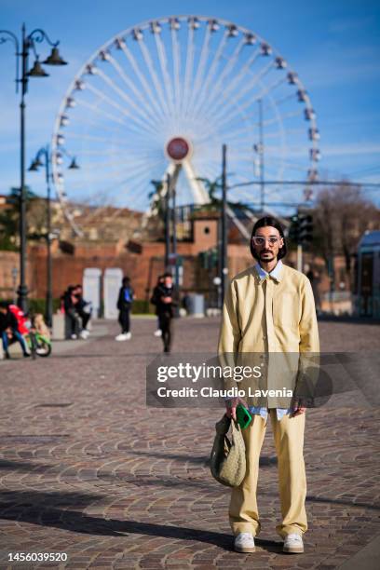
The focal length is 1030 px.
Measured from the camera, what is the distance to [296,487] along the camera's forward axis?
536 centimetres

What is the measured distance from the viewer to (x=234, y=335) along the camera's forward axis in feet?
17.9

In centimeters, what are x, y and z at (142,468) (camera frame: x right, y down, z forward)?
(-37, 145, 814)

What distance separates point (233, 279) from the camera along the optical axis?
18.0 feet

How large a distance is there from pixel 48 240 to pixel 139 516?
44.8 metres

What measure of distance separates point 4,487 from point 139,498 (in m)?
1.05

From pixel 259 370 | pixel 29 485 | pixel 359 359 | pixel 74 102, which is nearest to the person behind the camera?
pixel 259 370

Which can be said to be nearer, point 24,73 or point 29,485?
point 29,485

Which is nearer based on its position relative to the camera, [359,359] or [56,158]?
[359,359]

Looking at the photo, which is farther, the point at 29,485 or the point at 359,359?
the point at 359,359

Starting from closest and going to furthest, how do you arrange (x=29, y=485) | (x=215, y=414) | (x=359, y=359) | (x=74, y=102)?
(x=29, y=485), (x=215, y=414), (x=359, y=359), (x=74, y=102)

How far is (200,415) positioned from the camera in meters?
11.6

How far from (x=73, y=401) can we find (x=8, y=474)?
500 cm

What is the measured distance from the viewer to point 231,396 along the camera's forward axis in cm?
527

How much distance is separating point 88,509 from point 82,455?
2.14 meters

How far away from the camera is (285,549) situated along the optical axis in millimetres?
5387

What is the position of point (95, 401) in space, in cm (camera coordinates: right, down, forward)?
(-118, 145, 1286)

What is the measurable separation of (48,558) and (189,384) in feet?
3.80

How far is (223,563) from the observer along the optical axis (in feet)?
17.3

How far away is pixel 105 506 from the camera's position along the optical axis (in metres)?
6.76

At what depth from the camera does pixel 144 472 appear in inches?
314

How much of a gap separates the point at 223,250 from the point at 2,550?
47.6 m

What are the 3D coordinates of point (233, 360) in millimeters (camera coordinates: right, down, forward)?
(225, 394, 5359)
